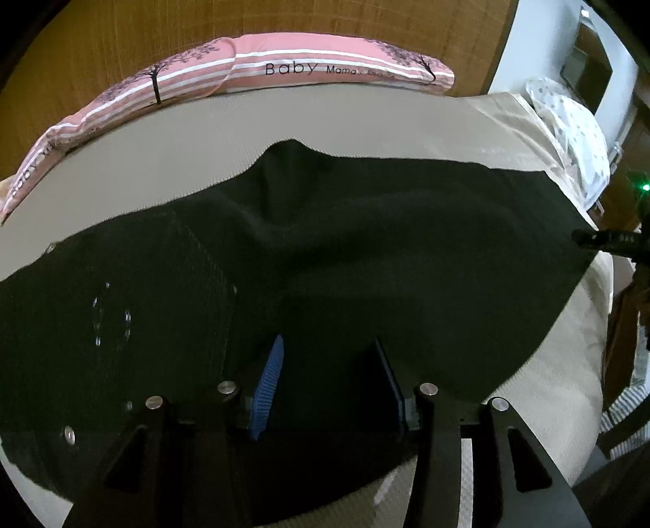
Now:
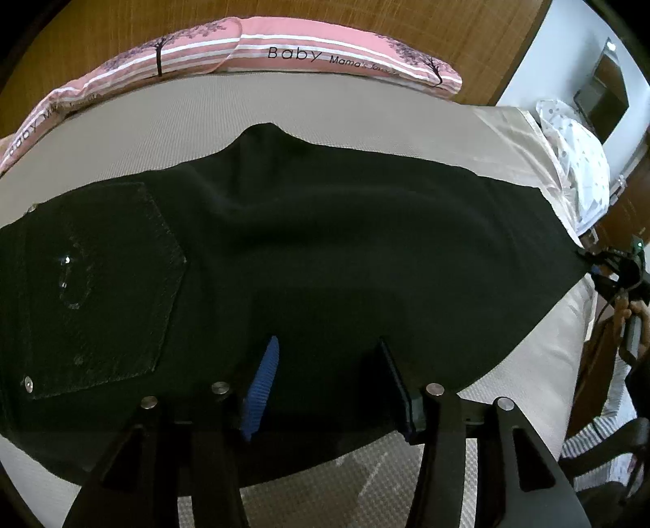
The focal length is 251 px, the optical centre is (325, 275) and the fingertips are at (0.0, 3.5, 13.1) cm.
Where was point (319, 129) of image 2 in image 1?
[335, 142]
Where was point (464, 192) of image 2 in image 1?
[480, 187]
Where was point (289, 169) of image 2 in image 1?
[315, 184]
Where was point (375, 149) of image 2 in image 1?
[392, 155]
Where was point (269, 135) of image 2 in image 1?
[293, 151]
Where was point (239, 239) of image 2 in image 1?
[275, 260]
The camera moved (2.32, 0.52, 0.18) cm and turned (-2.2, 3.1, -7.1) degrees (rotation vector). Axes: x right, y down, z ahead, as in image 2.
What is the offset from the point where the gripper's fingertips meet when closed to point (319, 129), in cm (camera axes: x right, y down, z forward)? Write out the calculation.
In image 1: (335, 142)
Lens distortion: too large to triangulate
Depth by eye ≈ 24.7 cm
Right of the camera ≈ -0.7 cm
Down from the camera ≈ -16.3 cm
From the fingertips = (right, down, depth) - fingertips = (-0.7, -16.3, 24.7) - (0.0, 3.5, 13.1) = (-0.7, -19.8, 11.6) cm
Between the fingers? no
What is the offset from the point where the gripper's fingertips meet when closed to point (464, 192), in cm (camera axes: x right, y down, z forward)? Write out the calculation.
In image 1: (480, 187)
Lens distortion: too large to triangulate
Depth by eye ≈ 23.7 cm
Right of the camera ≈ 15.3 cm
Down from the camera ≈ -9.2 cm
From the fingertips = (right, down, depth) - fingertips = (15.3, -9.2, 23.7) - (0.0, 3.5, 13.1) = (15.3, -12.7, 10.6) cm
Between the fingers? no
